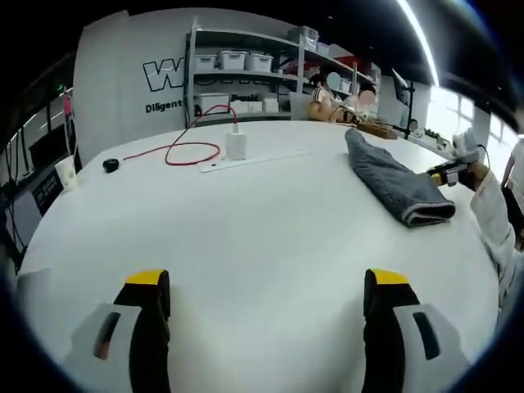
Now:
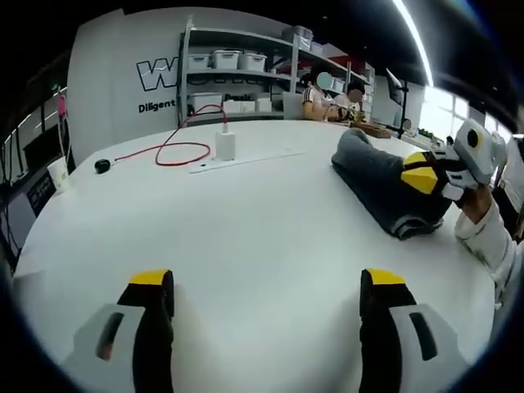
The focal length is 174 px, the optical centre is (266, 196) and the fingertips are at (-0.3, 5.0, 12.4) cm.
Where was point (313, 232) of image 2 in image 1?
[323, 230]
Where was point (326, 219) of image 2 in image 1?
[335, 218]
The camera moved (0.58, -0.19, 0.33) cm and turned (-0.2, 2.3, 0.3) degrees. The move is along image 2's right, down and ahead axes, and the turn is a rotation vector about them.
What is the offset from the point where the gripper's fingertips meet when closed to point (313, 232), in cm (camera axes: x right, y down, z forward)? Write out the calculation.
In image 1: (323, 230)
Lens distortion: small
Corrected for the turn = (323, 230) rotated by (0.2, -2.3, -0.3) degrees = (315, 229)
Shift in y = 229 - 232 = -3 px, too small to triangulate
Depth by eye ≈ 18.2 cm
Right of the camera ≈ 5.2 cm
Down from the camera ≈ 3.8 cm
From the fingertips = (right, down, depth) - fingertips = (5.2, 3.8, 18.2) - (-0.3, 5.0, 12.4) = (5.5, -1.2, 5.8) cm
Between the fingers? no
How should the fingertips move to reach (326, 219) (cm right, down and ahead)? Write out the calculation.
In image 1: (335, 218)
Lens distortion: small
Corrected for the turn = (335, 218) rotated by (0.2, -2.3, -0.3) degrees = (327, 217)
Shift in y = 217 - 219 = -2 px, too small to triangulate
Depth by eye ≈ 20.1 cm
Right of the camera ≈ 7.3 cm
Down from the camera ≈ 2.8 cm
From the fingertips = (right, down, depth) - fingertips = (7.3, 2.8, 20.1) - (-0.3, 5.0, 12.4) = (7.6, -2.2, 7.7) cm
Between the fingers? no
